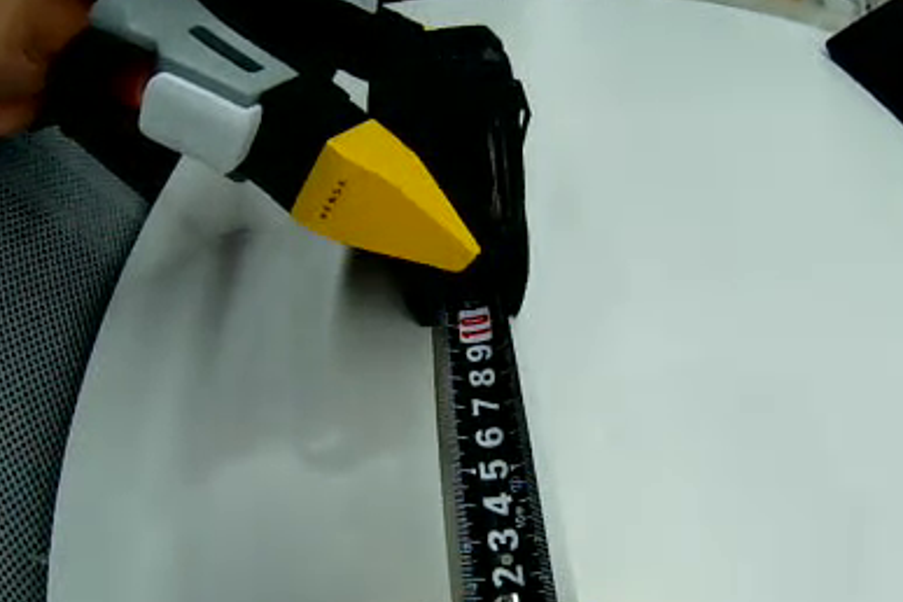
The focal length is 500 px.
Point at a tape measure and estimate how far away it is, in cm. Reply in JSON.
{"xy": [500, 547], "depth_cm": 11.1}
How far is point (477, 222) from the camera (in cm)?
15.0
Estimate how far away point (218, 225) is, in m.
0.216
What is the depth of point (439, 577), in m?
0.134
